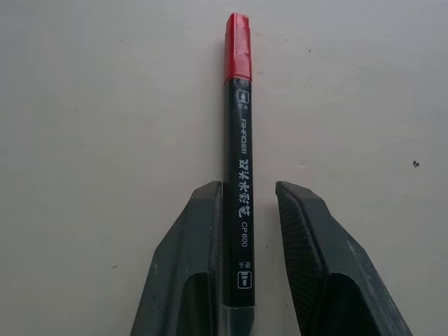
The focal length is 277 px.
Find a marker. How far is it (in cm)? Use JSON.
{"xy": [240, 174], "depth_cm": 9.8}
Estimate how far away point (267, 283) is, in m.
0.098
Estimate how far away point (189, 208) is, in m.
0.076
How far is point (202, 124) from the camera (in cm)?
11.2
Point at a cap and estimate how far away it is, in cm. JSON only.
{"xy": [239, 47], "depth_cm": 11.1}
